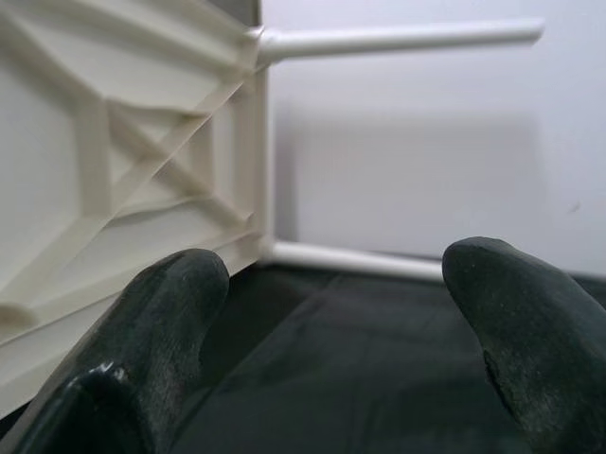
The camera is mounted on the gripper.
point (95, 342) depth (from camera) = 6 centimetres
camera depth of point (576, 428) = 6 centimetres
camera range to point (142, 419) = 6 centimetres
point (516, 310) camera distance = 7 centimetres
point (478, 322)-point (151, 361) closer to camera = point (151, 361)
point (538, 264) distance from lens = 8 centimetres
